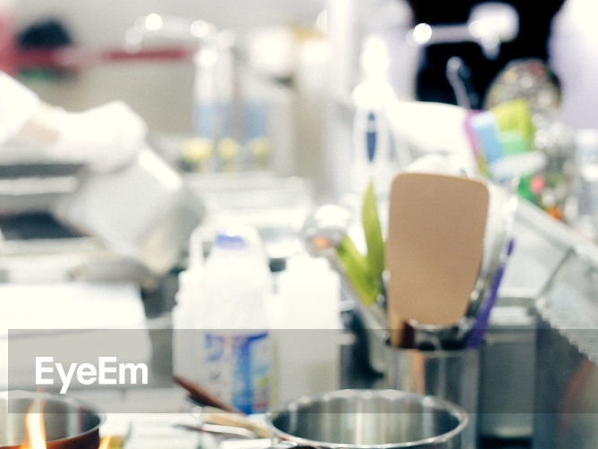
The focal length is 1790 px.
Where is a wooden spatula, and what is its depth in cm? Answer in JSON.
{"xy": [433, 249], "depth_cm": 188.7}
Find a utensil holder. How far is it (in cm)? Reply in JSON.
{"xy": [438, 380], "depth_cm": 192.3}
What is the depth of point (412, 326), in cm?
191.8
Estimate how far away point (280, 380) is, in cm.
216.1
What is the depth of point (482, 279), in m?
1.887
